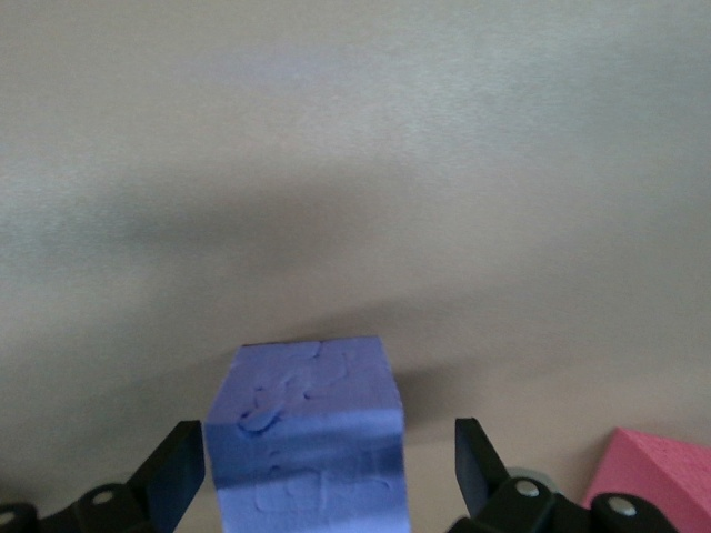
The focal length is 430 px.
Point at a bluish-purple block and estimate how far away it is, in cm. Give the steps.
Location: (304, 428)
Edge pixels: (207, 444), (403, 434)
Apparent size = √((403 − 207)² + (444 − 434)²) = 196 px
Actual size ≈ 6.0 cm
Depth = focal length × actual size ÷ apparent size = 430 × 6.0 ÷ 196 = 13.2 cm
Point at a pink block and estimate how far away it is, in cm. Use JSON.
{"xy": [664, 471], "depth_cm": 18.3}
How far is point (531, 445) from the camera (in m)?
0.206
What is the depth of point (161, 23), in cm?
15.4
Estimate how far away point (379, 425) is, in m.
0.133
